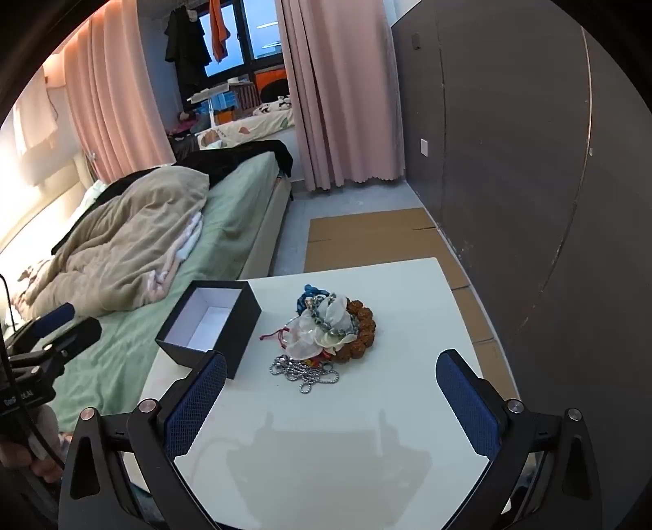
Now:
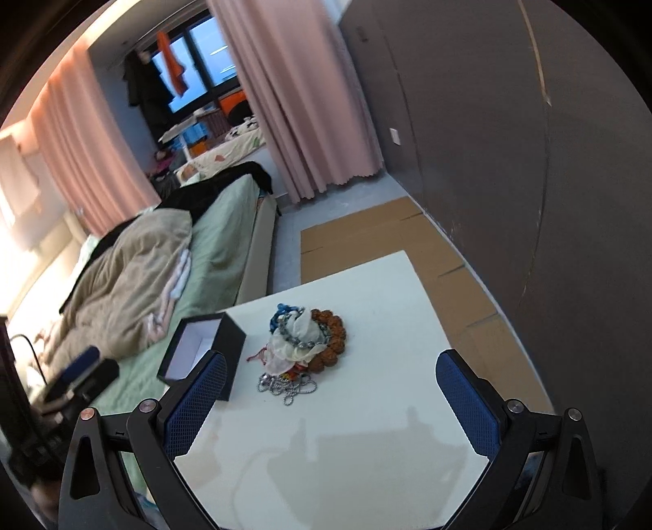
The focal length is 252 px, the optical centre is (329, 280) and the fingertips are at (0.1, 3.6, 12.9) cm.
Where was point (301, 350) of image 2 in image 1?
[331, 337]
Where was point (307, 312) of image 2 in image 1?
[342, 298]
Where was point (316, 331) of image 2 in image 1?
[348, 320]
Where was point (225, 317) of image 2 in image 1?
[247, 287]
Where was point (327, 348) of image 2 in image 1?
[358, 340]
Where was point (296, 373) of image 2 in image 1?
[319, 360]
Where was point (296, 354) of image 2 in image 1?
[326, 341]
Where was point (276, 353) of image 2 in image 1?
[303, 336]
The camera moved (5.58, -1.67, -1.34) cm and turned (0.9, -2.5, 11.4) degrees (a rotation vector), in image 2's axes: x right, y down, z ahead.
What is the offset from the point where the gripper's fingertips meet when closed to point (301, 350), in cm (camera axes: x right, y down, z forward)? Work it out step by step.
Match in image 1: (331, 337)
Lens distortion: small
Corrected for the turn = (331, 337) rotated by (-0.9, 2.5, -11.4) degrees = (354, 339)
Shift in x = 354 - 301 = 53 px
Pixels from centre = 354 - 329 = 25 px
Depth = (focal length · move right - pixels from centre · move ahead) / shift = (252 · 5.58 - 25 · (-1.34)) / 53 = (1406.16 - (-33.5)) / 53 = 1439.66 / 53 = 27.2 cm
Right of the camera ≈ -3.1 cm
Down from the camera ≈ 7.8 cm
From the fingertips = (right, down, depth) - fingertips = (-3.1, 7.8, 27.2) - (0.1, 3.6, 12.9) = (-3.2, 4.2, 14.3) cm
Would closing now pinch that exact spot? no
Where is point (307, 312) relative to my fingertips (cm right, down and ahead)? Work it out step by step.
Match in image 1: (342, 298)
Lens distortion: small
Corrected for the turn = (342, 298) rotated by (-0.9, 2.5, -11.4) degrees = (357, 298)
Shift in x = 357 - 307 = 50 px
Pixels from centre = 357 - 329 = 28 px
Depth = (focal length · move right - pixels from centre · move ahead) / shift = (252 · 5.58 - 28 · (-1.34)) / 50 = (1406.16 - (-37.52)) / 50 = 1443.68 / 50 = 28.9 cm
Right of the camera = (x - centre x) · depth / focal length = (307 - 329) · 28.9 / 252 = -2.5 cm
Down from the camera = (y - centre y) · depth / focal length = (312 - 280) · 28.9 / 252 = 3.7 cm
From the fingertips = (right, down, depth) - fingertips = (-2.5, 3.7, 28.9) - (0.1, 3.6, 12.9) = (-2.6, 0.1, 16.0) cm
Would closing now pinch that exact spot? no
